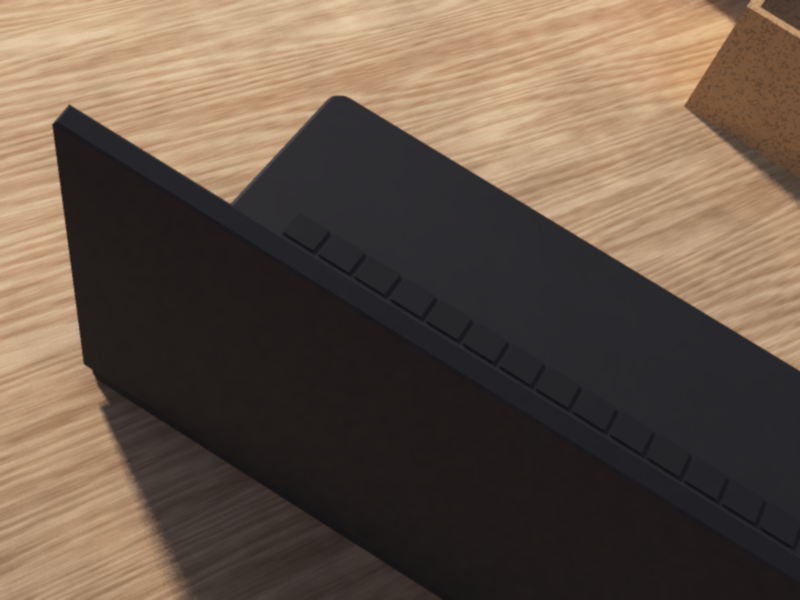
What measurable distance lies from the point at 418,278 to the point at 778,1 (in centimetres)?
38.7

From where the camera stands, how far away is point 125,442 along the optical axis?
1.929 ft

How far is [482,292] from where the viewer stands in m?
0.683

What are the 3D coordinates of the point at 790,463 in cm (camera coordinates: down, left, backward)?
(7.5, -17.8, -67.6)

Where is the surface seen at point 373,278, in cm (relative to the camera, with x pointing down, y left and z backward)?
(-1.0, 1.2, -66.6)

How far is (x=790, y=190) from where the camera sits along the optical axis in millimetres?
821

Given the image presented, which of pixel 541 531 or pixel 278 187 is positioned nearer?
pixel 541 531

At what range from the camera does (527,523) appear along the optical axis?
469mm

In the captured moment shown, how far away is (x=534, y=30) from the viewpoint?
2.754ft

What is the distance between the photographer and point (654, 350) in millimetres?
694

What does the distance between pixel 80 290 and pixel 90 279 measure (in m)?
0.017

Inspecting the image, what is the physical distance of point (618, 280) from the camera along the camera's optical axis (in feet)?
2.348

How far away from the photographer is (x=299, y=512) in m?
0.593

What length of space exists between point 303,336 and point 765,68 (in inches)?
17.45

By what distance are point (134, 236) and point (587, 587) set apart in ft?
0.609

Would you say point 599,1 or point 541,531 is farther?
point 599,1

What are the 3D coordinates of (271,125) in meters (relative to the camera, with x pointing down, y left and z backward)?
(-0.085, 0.063, -0.725)

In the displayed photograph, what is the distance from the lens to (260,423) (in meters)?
0.534

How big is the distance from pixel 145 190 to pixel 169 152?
27.8 centimetres

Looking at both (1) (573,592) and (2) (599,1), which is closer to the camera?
(1) (573,592)

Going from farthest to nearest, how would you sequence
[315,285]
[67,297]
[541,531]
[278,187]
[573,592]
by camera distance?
[278,187]
[67,297]
[573,592]
[541,531]
[315,285]

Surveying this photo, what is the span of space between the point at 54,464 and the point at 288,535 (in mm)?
95

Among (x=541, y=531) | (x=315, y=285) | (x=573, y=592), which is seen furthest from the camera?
(x=573, y=592)
